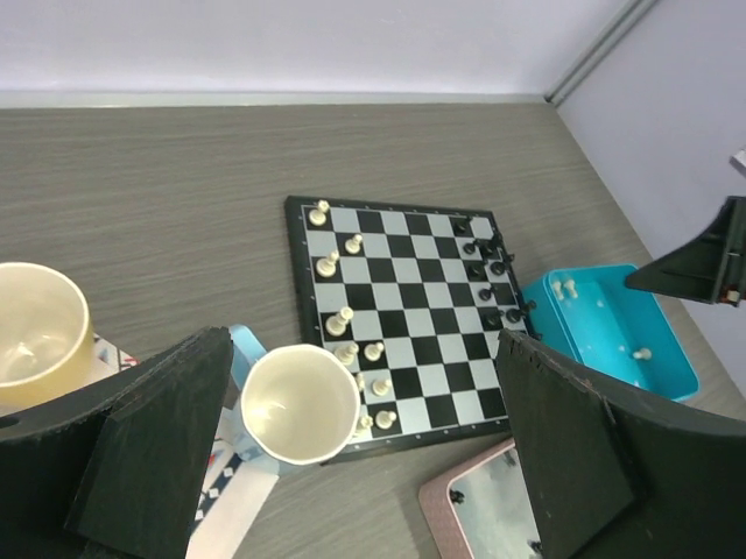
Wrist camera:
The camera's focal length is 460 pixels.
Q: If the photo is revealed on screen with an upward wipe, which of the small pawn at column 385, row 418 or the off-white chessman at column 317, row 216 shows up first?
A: the small pawn
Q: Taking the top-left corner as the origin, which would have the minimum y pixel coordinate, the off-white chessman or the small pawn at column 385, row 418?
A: the off-white chessman
